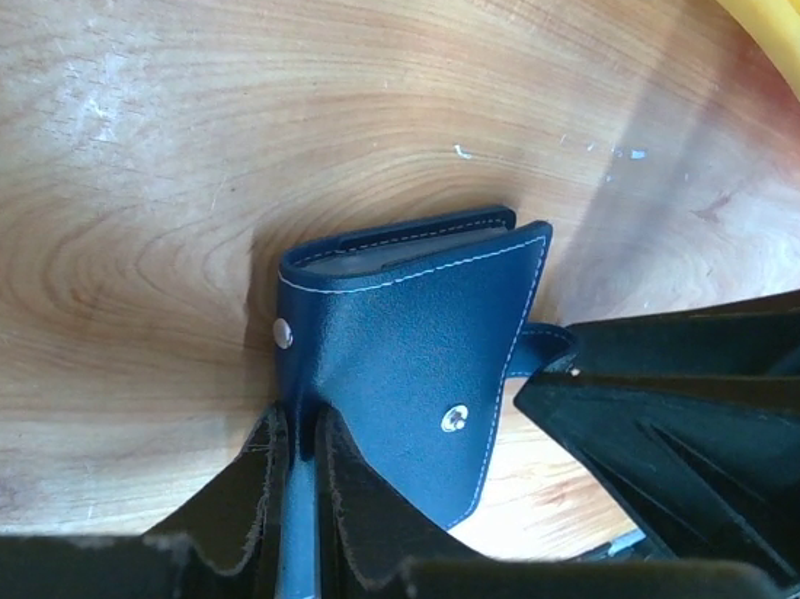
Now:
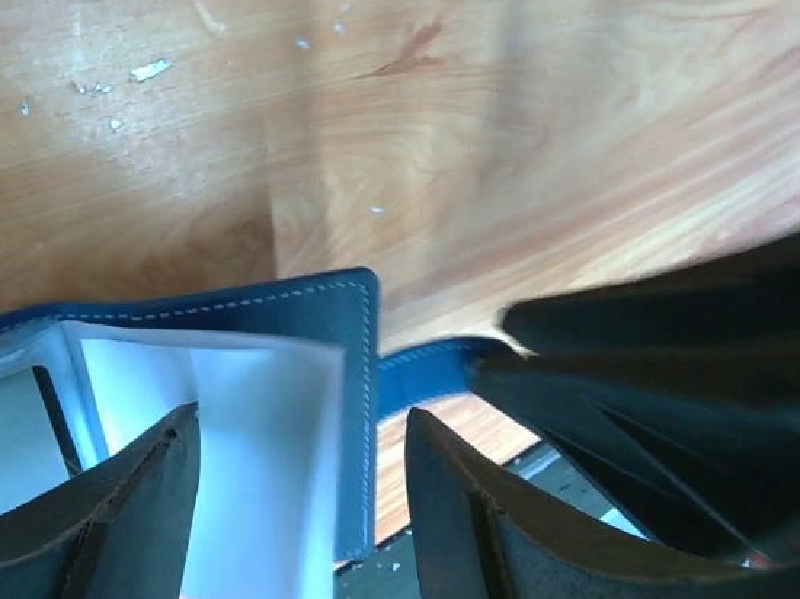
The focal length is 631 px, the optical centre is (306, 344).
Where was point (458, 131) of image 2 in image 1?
[698, 272]
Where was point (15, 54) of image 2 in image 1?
[609, 112]
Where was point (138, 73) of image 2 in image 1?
[634, 153]
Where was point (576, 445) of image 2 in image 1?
moved
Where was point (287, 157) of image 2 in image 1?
[641, 244]
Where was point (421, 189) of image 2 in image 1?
[666, 302]
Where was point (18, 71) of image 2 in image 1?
[603, 123]
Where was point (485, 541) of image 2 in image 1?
on the gripper
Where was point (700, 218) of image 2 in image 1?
hidden
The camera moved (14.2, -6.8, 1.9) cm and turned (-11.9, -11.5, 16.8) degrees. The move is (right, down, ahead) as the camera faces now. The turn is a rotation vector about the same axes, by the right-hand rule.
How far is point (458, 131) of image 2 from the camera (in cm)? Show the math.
Same point in image 1: (698, 272)
Lens distortion: small
Corrected for the turn = (698, 272) rotated by (11.9, 11.5, -16.8) degrees = (869, -52)
Parallax in x = 869 - 458 = 411 px
Pixels from centre = 869 - 306 = 563 px
Depth = (focal length · move right - pixels from centre · move ahead) / parallax = (631 · 14.2 - 563 · 1.9) / 411 = (8960.2 - 1069.7) / 411 = 7890.5 / 411 = 19.2 cm
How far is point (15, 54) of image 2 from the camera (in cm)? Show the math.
Same point in image 1: (609, 112)
Lens distortion: small
Corrected for the turn = (609, 112) rotated by (11.9, 11.5, -16.8) degrees = (709, -219)
Parallax in x = 709 - 15 = 694 px
Pixels from centre = 709 - 306 = 403 px
Depth = (focal length · move right - pixels from centre · move ahead) / parallax = (631 · 14.2 - 403 · 1.9) / 694 = (8960.2 - 765.7) / 694 = 8194.5 / 694 = 11.8 cm
